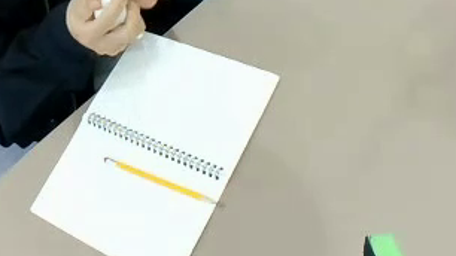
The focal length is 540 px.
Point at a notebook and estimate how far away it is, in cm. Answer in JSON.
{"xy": [176, 112], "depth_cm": 65.3}
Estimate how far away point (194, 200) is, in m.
0.597
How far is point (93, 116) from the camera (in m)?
0.682
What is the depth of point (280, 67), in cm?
64.4
